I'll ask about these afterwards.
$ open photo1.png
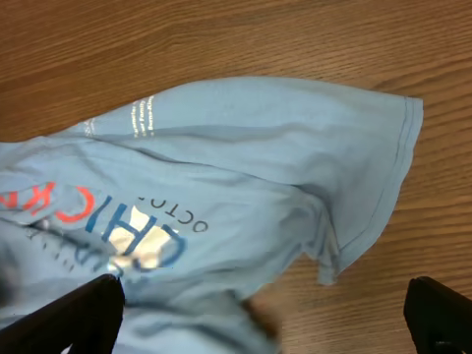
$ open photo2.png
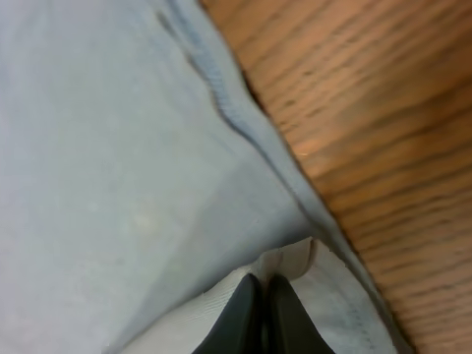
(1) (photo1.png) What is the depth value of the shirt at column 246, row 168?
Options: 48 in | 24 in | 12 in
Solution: 12 in
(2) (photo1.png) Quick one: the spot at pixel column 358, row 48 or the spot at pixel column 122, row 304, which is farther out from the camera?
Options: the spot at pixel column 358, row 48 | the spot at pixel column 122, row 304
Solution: the spot at pixel column 358, row 48
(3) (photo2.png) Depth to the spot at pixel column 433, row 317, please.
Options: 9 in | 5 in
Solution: 5 in
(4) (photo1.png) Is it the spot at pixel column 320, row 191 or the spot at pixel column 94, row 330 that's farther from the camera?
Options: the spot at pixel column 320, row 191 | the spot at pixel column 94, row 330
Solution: the spot at pixel column 320, row 191
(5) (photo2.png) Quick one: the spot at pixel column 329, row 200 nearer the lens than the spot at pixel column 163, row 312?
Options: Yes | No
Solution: Yes
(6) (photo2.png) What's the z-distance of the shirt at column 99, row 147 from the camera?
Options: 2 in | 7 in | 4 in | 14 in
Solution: 7 in
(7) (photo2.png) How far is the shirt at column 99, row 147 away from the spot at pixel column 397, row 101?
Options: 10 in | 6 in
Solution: 6 in
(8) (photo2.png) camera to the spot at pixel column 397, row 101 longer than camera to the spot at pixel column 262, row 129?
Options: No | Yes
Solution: No
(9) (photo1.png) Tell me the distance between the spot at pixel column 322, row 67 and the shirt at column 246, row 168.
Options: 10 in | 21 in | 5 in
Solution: 5 in
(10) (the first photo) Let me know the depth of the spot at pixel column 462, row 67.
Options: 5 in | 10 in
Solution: 10 in
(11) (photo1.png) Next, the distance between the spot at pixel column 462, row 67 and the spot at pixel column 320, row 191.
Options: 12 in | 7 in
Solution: 7 in
